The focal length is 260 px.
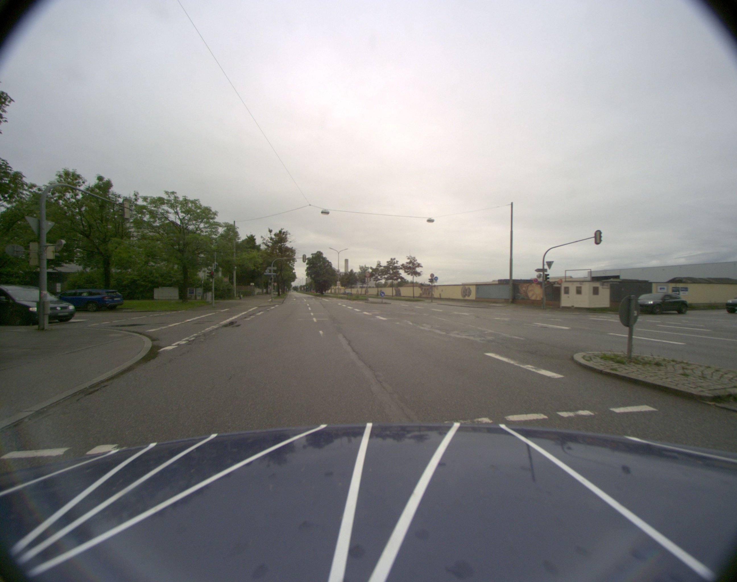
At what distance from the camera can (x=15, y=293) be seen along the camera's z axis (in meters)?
11.8

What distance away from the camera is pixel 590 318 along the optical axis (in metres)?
16.2

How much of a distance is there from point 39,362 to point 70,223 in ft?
68.6

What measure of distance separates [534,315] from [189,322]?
21.1 m

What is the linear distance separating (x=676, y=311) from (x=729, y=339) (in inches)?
642

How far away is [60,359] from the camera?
20.0 ft

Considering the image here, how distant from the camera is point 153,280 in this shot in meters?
32.1

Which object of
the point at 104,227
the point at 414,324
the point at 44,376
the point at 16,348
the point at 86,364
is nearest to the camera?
the point at 44,376

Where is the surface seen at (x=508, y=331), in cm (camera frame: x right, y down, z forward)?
(521, 142, 973)

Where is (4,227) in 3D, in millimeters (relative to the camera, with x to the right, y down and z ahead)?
(-29667, -5367, 21032)

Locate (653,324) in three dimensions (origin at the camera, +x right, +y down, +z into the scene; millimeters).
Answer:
(14538, 1555, 13281)

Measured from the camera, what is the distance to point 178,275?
3415 cm

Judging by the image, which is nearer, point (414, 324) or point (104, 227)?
point (414, 324)

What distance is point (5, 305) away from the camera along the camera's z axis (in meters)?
11.4

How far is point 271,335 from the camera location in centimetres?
950

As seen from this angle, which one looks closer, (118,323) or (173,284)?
(118,323)

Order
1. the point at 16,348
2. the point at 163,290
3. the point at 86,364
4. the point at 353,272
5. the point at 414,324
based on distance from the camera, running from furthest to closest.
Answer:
the point at 353,272 > the point at 163,290 > the point at 414,324 > the point at 16,348 > the point at 86,364

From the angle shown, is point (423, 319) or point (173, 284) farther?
point (173, 284)

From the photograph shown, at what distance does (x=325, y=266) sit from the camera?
2449 inches

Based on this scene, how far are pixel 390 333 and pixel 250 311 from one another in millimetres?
14745

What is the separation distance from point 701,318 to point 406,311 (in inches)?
764

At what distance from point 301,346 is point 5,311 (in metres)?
14.3

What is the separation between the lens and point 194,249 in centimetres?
2557
